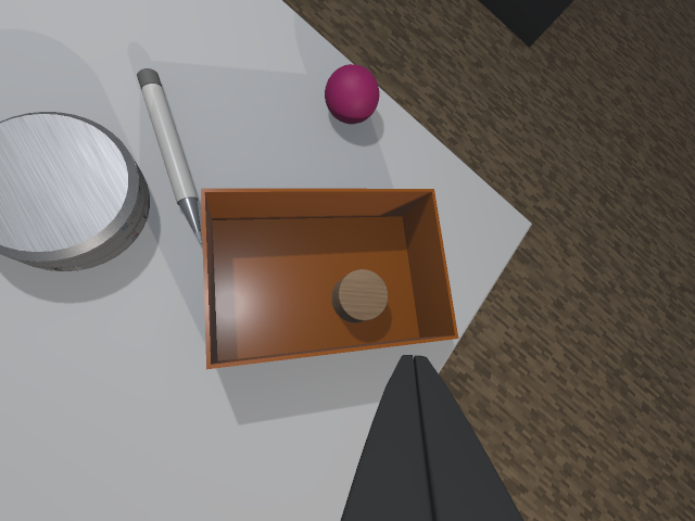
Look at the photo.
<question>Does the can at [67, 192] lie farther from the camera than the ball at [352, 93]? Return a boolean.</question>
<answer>false</answer>
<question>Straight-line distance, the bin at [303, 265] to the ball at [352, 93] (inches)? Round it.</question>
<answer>about 5 in</answer>
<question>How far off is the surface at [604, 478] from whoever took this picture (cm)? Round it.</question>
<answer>about 103 cm</answer>
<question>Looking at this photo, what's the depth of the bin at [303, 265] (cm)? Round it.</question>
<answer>about 25 cm</answer>
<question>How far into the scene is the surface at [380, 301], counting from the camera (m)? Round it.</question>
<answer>about 0.24 m</answer>
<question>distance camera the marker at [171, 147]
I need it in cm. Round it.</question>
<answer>about 24 cm</answer>
